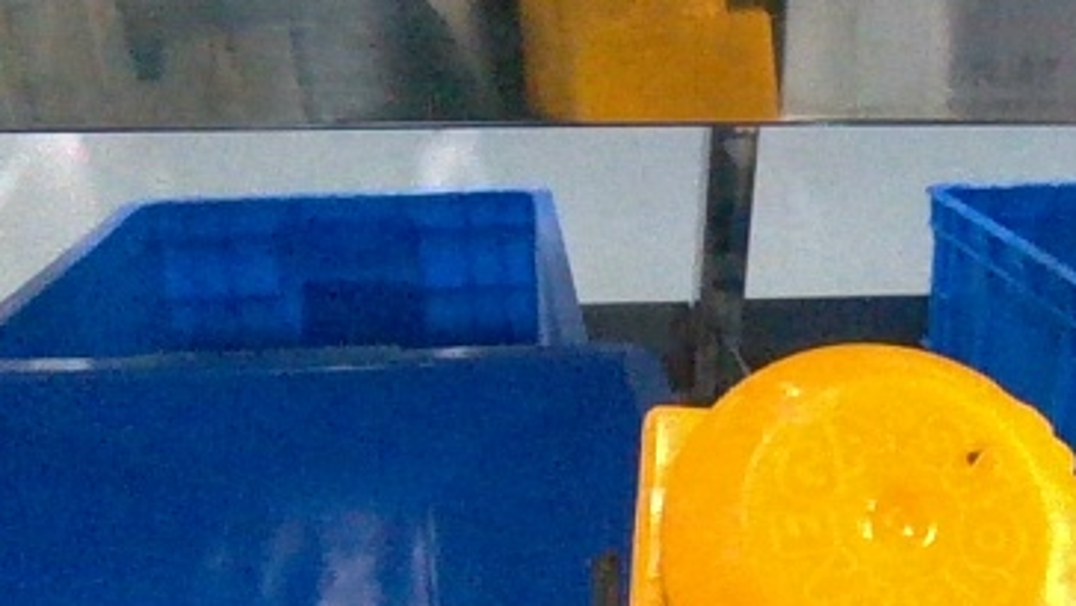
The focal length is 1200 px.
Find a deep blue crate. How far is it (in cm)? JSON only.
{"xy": [388, 270], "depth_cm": 97.4}
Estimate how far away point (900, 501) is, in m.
0.072
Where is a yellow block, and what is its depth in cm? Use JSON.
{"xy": [867, 583], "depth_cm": 6.9}
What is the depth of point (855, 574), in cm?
6.9
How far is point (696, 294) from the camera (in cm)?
101.7
